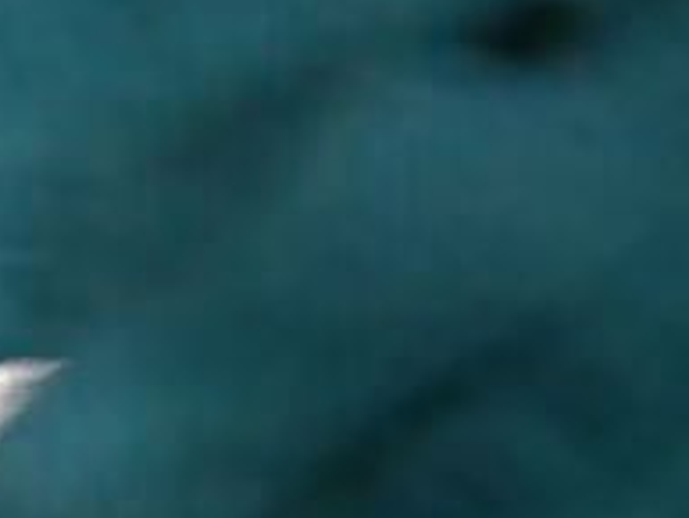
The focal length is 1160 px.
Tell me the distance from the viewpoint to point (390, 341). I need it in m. about 0.132 m
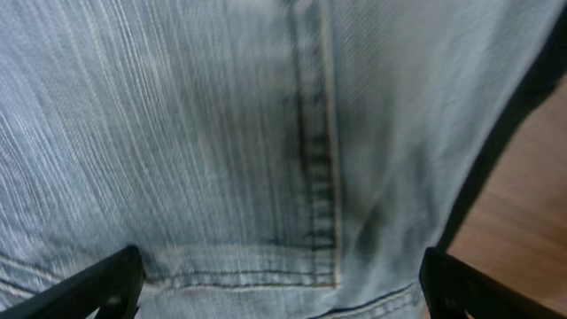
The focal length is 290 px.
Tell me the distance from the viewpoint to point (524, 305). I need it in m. about 0.059 m
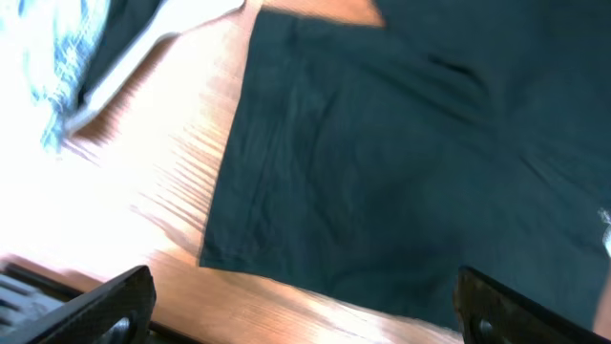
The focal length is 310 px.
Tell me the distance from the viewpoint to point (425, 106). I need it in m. about 0.334 m
